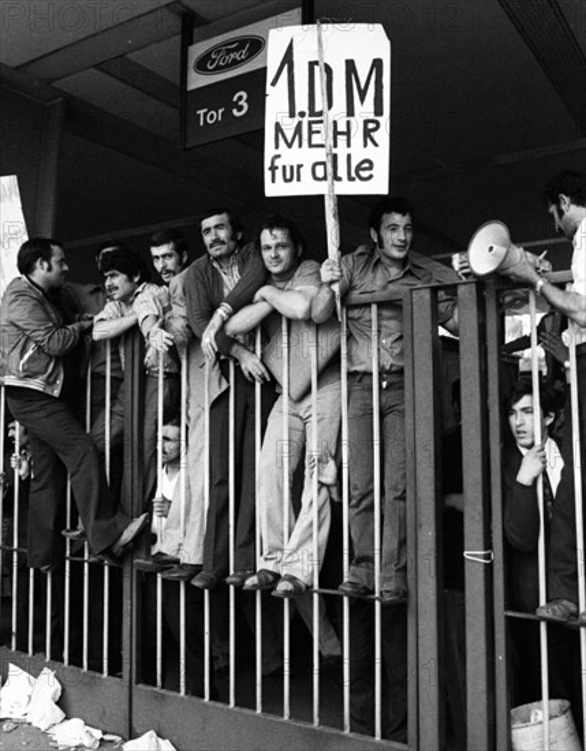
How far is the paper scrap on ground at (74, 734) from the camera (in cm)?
343.4
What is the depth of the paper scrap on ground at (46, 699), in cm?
367.0
